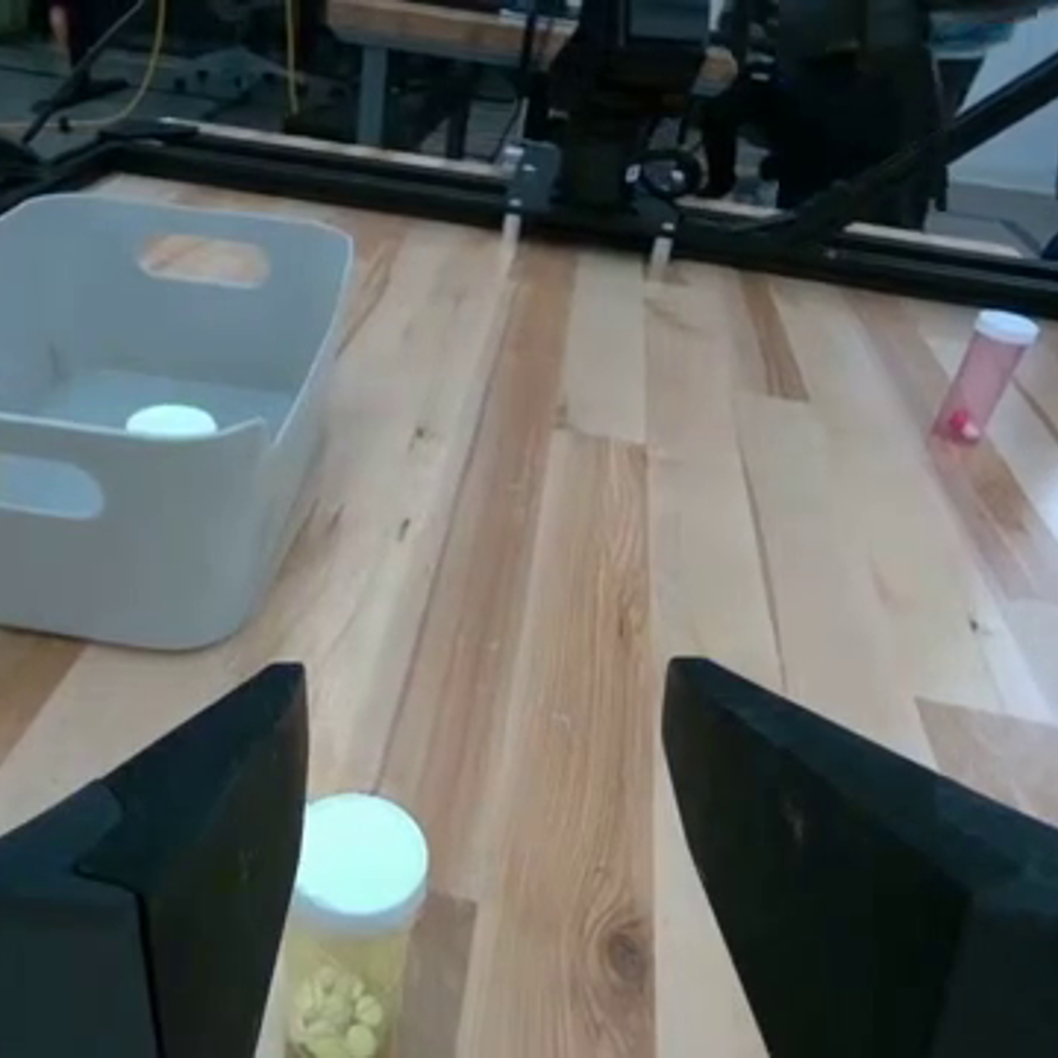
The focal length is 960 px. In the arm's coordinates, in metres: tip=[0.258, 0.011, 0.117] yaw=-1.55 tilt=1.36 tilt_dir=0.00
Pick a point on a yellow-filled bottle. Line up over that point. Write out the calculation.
Yellow-filled bottle: at (348, 903)
Where the gripper would land: below the picture
Error right in the picture ≈ -0.012 m
Error up in the picture ≈ 0.030 m
Picture right, in the arm's axes = (cos(yaw), sin(yaw)) = (cos(-1.55), sin(-1.55)) = (0.021, -1.000)
Picture up, in the arm's axes = (-sin(yaw), cos(yaw)) = (1.000, 0.021)
Move = error right × picture right + error up × picture up = -0.012 × (0.021, -1.000) + 0.030 × (1.000, 0.021) = (0.030, 0.013) m
New position = tip + move = (0.258, 0.011) + (0.030, 0.013) = (0.288, 0.024) m
Length of the move = √(0.030² + 0.013²) = 0.033 m
Lined up before moving (within 0.02 m)? 0.033 ≥ 0.02, so no
